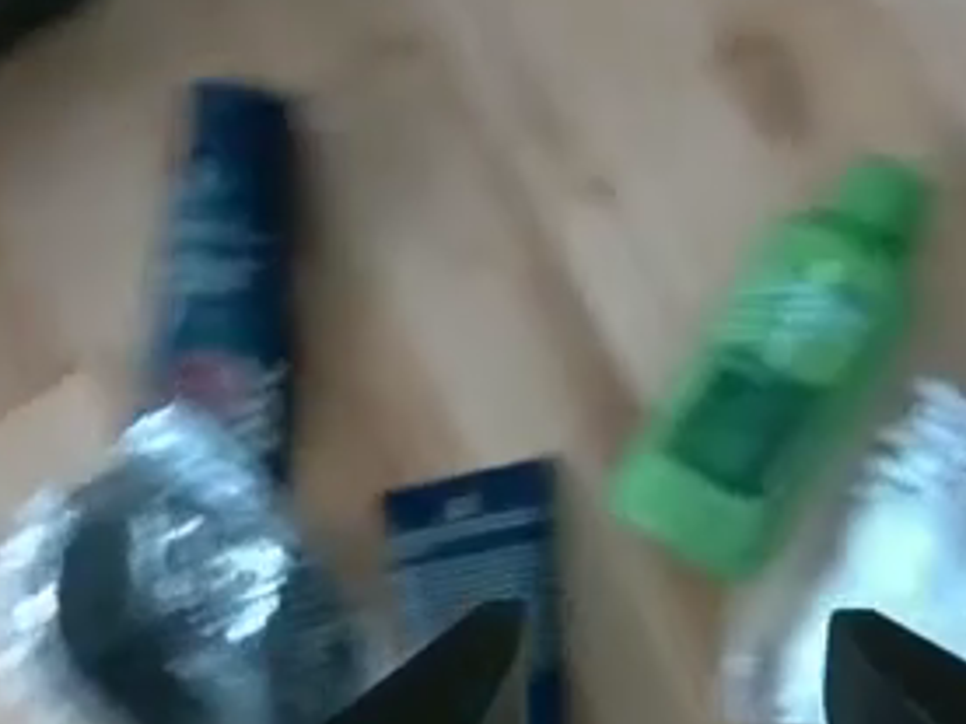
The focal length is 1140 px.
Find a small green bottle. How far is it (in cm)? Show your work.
Pixel: (719, 466)
Edge pixels: (672, 546), (908, 165)
Size in the image = √((908 − 672)² + (546 − 165)²) = 448 px
True size ≈ 10.0 cm
Distance = focal length × true size / size in the image = 1140 × 10.0 / 448 = 25.4 cm
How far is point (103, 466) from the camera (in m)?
0.301
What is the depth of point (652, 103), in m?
0.281
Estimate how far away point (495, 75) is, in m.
0.289
